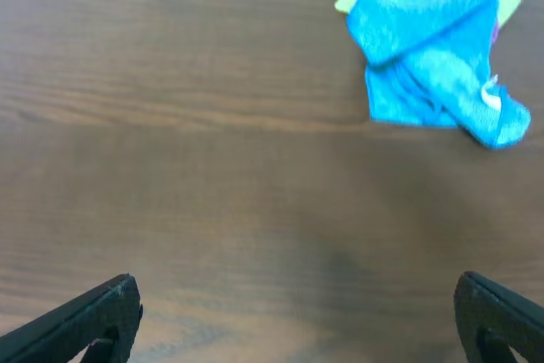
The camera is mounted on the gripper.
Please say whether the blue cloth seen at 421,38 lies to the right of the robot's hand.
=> yep
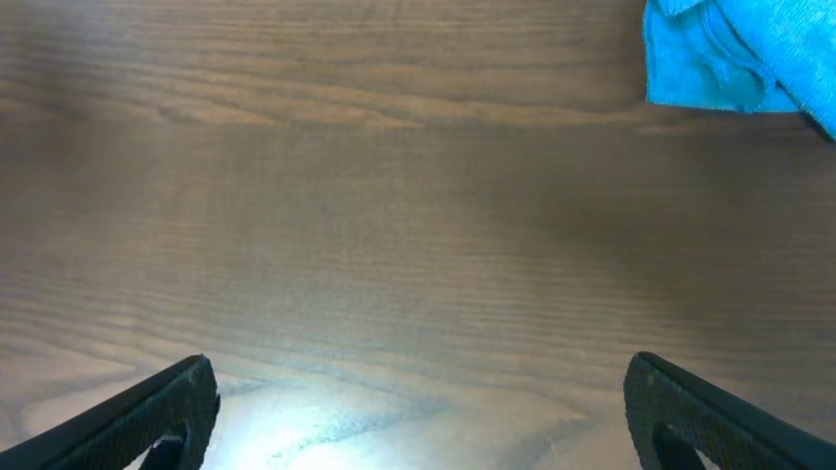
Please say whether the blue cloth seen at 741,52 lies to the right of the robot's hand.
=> yep
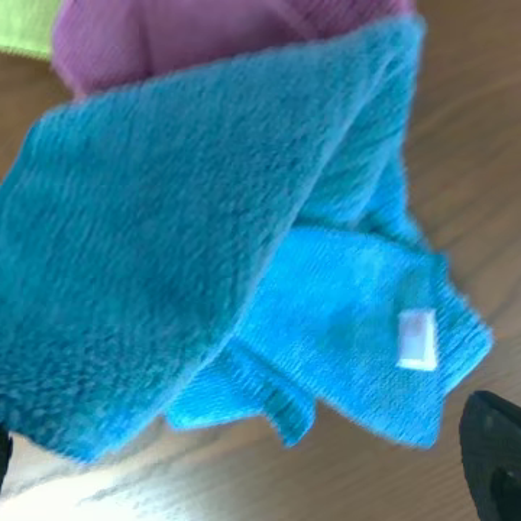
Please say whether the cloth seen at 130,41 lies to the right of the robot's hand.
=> nope
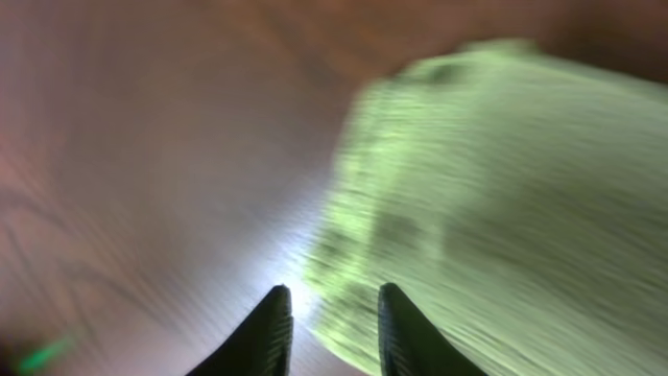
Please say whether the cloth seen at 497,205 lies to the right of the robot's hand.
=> yep
